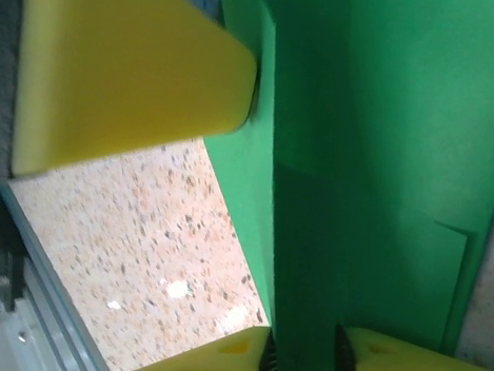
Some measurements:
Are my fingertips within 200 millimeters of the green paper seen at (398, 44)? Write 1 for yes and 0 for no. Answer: 1
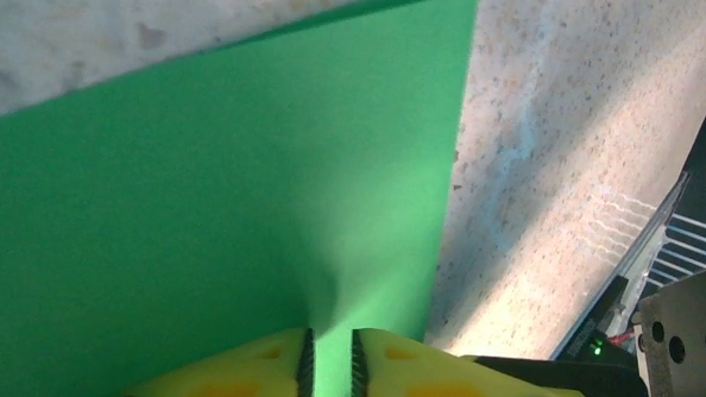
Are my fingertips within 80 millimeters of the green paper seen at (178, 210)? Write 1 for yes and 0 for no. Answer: 1
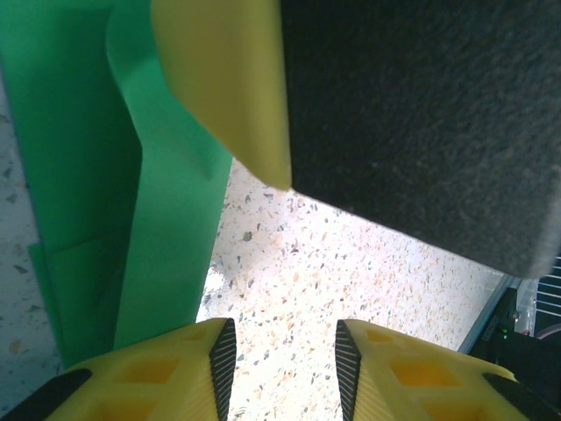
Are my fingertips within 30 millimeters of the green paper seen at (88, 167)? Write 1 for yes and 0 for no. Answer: 0
